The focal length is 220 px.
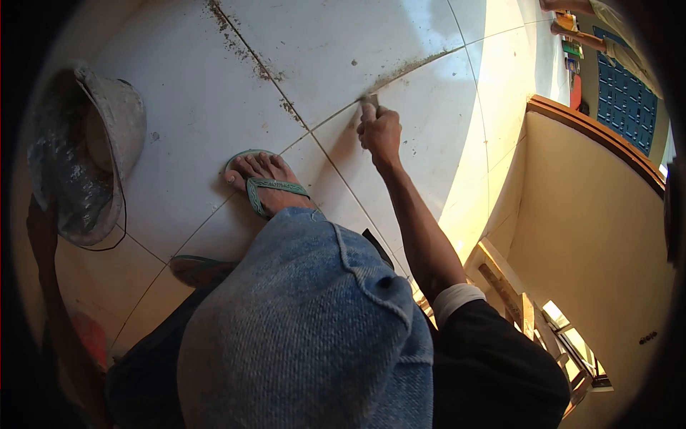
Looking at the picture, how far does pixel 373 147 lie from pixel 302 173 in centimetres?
17.3

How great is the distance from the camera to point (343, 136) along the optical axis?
45.1 centimetres

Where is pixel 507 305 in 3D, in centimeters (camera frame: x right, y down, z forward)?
(99.7, 57.2, 100.3)

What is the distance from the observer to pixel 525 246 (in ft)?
4.753

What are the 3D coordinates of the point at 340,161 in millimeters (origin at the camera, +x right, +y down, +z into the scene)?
(-14, -113, 480)

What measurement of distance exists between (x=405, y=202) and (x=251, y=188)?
0.274 m

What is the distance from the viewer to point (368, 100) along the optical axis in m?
0.406

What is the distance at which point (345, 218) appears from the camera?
22.35 inches

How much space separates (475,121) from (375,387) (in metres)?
0.740

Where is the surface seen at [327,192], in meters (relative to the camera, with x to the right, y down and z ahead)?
(-0.046, -0.048, 0.511)

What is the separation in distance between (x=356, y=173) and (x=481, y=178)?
55.7 cm

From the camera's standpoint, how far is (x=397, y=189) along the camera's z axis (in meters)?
0.361

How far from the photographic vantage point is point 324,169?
475mm

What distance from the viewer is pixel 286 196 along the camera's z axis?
0.411m

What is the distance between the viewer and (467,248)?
1.006 meters

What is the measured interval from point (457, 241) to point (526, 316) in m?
0.536

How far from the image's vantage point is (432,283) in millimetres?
335
